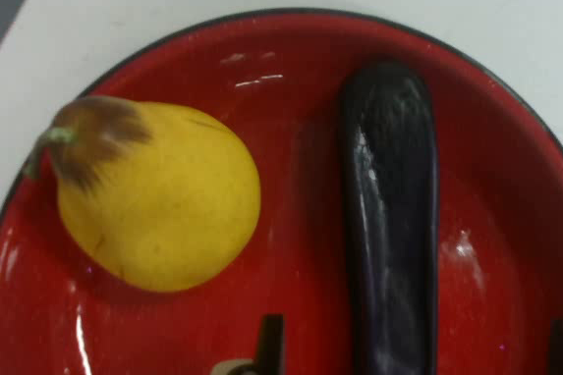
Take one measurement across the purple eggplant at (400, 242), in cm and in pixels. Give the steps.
Actual size: about 3.5 cm
Opposite edges: (347, 245), (436, 240)
Size in the image = sqrt((436 - 347)^2 + (245 - 240)^2) = 89 px
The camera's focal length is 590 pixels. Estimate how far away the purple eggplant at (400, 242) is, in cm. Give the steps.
Distance from the camera = focal length * actual size / size in the image = 590 * 3.5 / 89 = 23.2 cm
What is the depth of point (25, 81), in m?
0.277
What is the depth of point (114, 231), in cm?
20.4
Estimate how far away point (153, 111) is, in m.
0.207
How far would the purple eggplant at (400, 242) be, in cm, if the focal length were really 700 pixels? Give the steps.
Distance from the camera = focal length * actual size / size in the image = 700 * 3.5 / 89 = 27.5 cm
